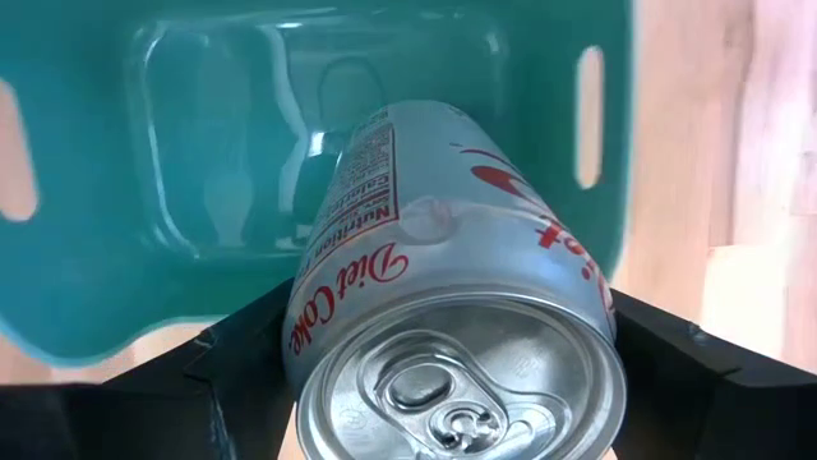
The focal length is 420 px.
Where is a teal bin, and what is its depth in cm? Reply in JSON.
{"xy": [194, 100], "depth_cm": 16.3}
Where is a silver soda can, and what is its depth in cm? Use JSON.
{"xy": [452, 363], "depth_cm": 6.8}
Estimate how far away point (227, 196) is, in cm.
17.3
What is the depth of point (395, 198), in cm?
7.9
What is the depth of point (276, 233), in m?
0.18
